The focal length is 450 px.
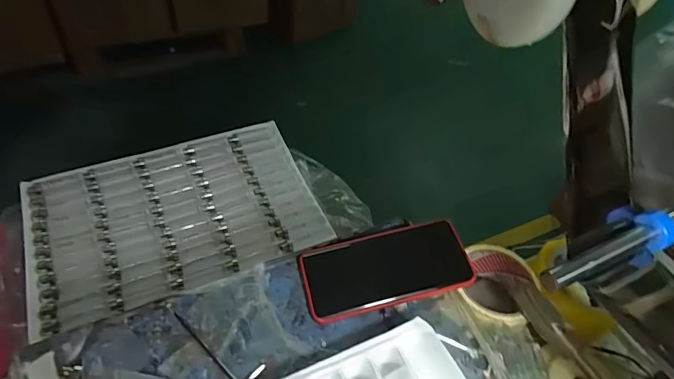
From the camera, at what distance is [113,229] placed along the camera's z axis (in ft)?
2.482

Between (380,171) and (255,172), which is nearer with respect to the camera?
(255,172)

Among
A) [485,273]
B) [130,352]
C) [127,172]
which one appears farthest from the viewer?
[127,172]

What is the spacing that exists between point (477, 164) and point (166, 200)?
88.0cm

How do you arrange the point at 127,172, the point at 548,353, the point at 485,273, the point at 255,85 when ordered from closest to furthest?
the point at 548,353 → the point at 485,273 → the point at 127,172 → the point at 255,85

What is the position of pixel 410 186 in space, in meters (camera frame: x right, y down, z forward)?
(0.223, -0.010, 1.362)

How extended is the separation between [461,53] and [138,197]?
30.85 inches

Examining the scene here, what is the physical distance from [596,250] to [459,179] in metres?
1.083

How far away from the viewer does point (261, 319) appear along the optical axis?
420mm

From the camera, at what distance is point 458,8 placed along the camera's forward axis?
0.956m

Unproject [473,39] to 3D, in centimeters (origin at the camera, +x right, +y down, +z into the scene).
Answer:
(31.6, -34.7, 103.9)

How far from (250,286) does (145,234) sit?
0.406 meters

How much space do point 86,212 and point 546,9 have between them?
766mm

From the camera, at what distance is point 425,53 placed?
3.500ft

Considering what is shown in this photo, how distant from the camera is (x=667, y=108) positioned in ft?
3.036

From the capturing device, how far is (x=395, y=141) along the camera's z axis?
1.280m

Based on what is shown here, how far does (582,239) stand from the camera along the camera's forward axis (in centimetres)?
30.2

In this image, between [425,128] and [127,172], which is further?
[425,128]

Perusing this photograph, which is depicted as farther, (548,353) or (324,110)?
(324,110)

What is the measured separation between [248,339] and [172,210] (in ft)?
1.496

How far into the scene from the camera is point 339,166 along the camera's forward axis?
133.6 centimetres

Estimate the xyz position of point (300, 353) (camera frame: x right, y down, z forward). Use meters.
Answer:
(-0.032, 0.147, 0.402)

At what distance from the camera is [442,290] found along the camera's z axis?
429 mm
